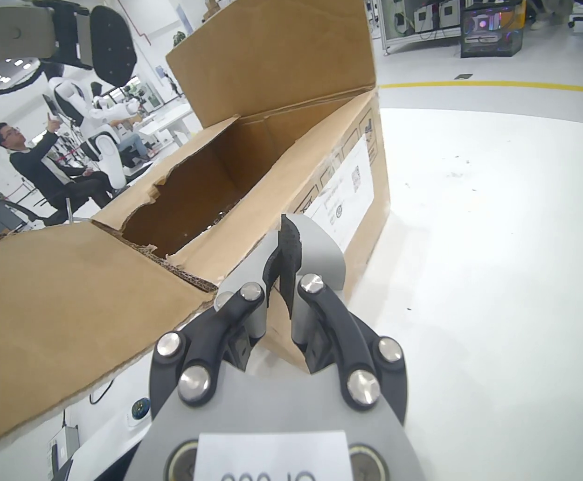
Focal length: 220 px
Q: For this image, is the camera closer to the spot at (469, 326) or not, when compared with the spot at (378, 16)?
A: yep
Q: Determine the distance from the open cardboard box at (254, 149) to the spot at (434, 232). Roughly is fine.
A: 27 cm
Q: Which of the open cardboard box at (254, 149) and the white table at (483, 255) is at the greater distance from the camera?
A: the open cardboard box
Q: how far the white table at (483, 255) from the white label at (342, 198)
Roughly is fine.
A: 17 cm
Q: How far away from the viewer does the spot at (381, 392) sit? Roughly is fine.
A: 6 cm
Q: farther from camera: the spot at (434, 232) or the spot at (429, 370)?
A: the spot at (434, 232)
